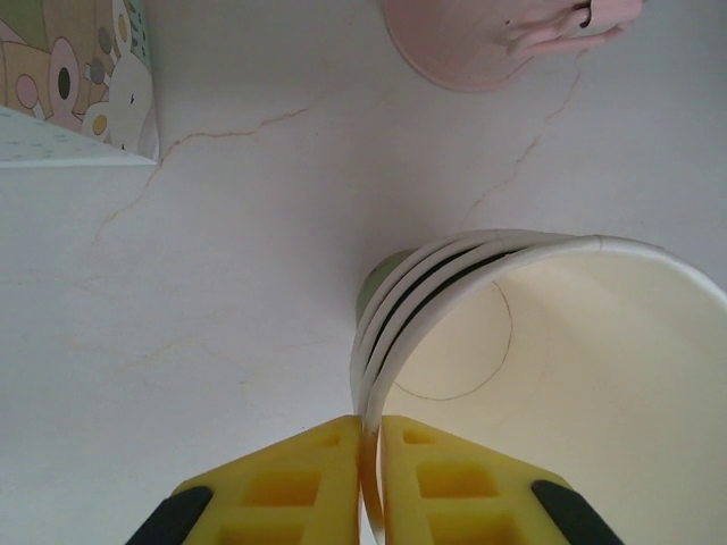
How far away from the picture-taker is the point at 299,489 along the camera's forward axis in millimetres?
72

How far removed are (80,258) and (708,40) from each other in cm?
36.0

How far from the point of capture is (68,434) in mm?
232

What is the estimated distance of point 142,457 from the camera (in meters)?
0.238

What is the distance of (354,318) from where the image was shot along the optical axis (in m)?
0.243

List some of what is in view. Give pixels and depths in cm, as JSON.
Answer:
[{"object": "patterned bag", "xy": [68, 80], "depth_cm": 13.5}]

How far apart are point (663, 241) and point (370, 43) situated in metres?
0.202

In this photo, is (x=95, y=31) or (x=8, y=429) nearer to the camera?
(x=95, y=31)

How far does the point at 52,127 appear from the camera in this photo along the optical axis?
0.133 m

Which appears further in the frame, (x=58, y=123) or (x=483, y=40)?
(x=483, y=40)

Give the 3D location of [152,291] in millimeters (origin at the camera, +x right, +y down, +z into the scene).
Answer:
(-109, 10, 229)

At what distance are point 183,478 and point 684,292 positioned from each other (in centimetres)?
24.8

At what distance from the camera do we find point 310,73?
0.227 metres

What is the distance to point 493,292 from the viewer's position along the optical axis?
0.588 feet

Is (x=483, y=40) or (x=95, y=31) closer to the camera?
(x=95, y=31)

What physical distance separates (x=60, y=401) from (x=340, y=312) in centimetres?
15.2

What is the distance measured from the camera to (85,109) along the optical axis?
146 millimetres

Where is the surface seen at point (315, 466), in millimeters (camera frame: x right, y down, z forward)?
(-8, 31, 71)
